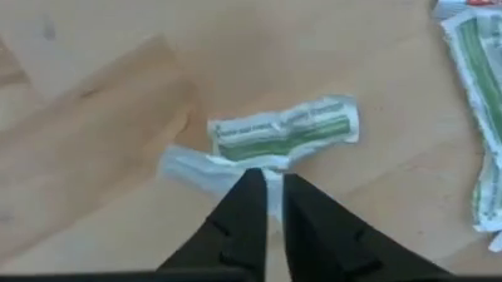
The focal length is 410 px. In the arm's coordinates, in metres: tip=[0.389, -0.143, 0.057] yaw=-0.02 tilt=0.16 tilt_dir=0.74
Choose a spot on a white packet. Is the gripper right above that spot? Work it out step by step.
White packet: pixel (267, 139)
Spot straight below the gripper: (254, 146)
Offset right in the picture ≈ 0.005 m
Offset up in the picture ≈ 0.002 m
Picture right, in the arm's axes = (cos(yaw), sin(yaw)) = (cos(-0.02), sin(-0.02)) = (1.000, -0.020)
Picture up, in the arm's axes = (-sin(yaw), cos(yaw)) = (0.020, 1.000)
Move = offset right · picture right + offset up · picture up = 0.005 · (1.000, -0.020) + 0.002 · (0.020, 1.000) = (0.005, 0.002) m
New position = tip + move = (0.389, -0.143) + (0.005, 0.002) = (0.394, -0.141) m
Distance to move = √(0.005² + 0.002²) = 0.005 m
Lined up (within 0.02 m)? 0.005 < 0.02, so yes
